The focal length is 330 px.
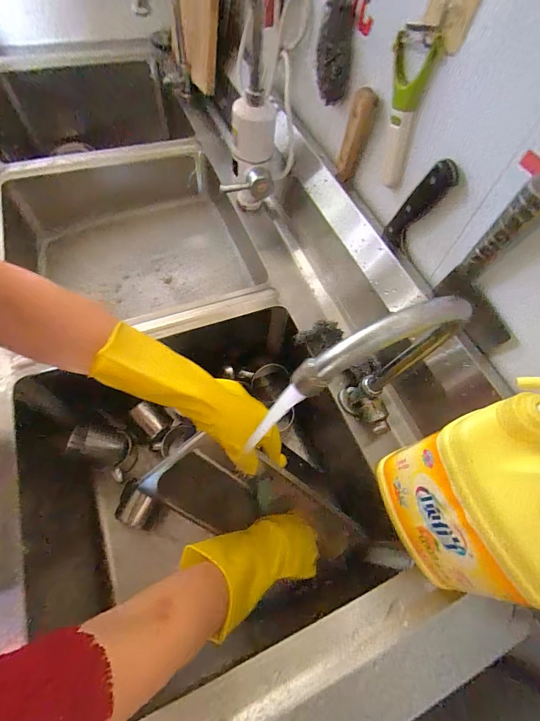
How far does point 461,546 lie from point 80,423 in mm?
569

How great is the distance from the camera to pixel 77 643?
0.22 m

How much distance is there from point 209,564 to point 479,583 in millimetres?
275

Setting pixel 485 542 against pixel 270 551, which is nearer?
pixel 485 542

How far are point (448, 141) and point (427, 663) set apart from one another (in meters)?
0.53

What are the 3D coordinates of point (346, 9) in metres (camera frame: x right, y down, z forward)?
(0.085, -0.389, 0.364)

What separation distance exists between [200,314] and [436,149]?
14.73 inches

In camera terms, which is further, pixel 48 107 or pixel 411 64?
pixel 48 107

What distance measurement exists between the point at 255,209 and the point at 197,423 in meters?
0.47

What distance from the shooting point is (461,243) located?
0.35m

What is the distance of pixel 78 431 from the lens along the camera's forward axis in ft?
1.83

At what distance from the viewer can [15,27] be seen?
2.639 feet

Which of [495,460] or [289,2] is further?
[289,2]

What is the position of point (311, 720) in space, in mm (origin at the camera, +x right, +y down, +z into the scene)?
(39, 340, 310)

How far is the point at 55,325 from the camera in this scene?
31.1cm

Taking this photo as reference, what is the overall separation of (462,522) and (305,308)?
437 mm

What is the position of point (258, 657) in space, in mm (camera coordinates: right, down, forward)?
(-12, 302, 334)

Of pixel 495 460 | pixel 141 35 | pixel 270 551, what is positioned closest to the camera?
pixel 495 460

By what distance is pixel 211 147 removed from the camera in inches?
31.64

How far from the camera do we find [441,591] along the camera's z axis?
0.36 meters

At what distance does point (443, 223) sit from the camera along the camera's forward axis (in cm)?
36.1

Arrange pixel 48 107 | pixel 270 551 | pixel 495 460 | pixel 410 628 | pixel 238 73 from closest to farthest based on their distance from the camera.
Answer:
pixel 495 460 → pixel 410 628 → pixel 270 551 → pixel 238 73 → pixel 48 107

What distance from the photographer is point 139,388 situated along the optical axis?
34.0cm
